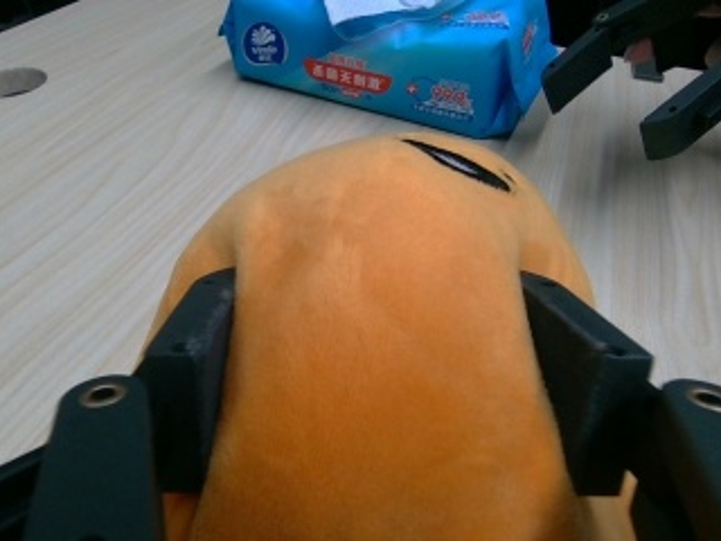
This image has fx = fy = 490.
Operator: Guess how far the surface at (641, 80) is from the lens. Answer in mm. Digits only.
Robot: 391
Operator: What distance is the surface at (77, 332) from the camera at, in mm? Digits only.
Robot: 193
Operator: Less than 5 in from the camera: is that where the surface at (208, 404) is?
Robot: yes
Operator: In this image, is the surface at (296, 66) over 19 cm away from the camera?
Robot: yes
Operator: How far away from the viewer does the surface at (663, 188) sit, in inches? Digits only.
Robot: 11.4
